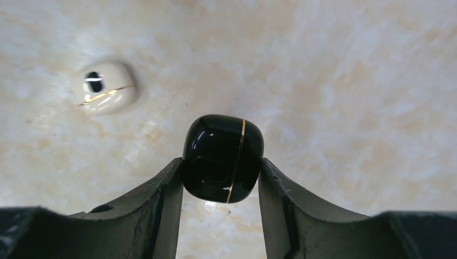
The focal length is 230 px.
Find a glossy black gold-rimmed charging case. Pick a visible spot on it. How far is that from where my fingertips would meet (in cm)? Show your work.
Where the fingertips would meet: at (222, 163), depth ~ 14.9 cm
Glossy black gold-rimmed charging case: at (222, 154), depth ~ 12.2 cm
Ahead = object depth - fingertip depth = 12.2 - 14.9 = -2.7 cm
Right of the fingertips ~ 0.1 cm
Down from the fingertips ~ -0.9 cm
Straight-line distance = sqrt(ahead**2 + right**2 + down**2) = sqrt((-2.7)**2 + 0.1**2 + (-0.9)**2) = 2.8 cm
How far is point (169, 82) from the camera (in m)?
0.235
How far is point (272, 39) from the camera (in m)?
0.234
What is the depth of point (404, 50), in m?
0.244
